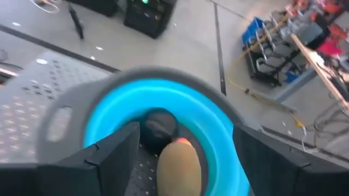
Q1. How far ahead of your fingertips is the small black ball @ (x=159, y=125), counting only the way the gripper faces?
A1. About 10.8 centimetres.

Q2. How far ahead of your fingertips is the blue bowl @ (x=163, y=103), counting only the way the gripper faces?
A2. About 13.5 centimetres.

Q3. How far ahead of your fingertips is the olive-brown fruit @ (x=178, y=160), counting only the way the gripper faces?
A3. About 6.7 centimetres.

Q4. Need to align with the olive-brown fruit @ (x=178, y=160): what's my horizontal and vertical correction?
A4. Left by 0.5 centimetres / down by 8.0 centimetres.

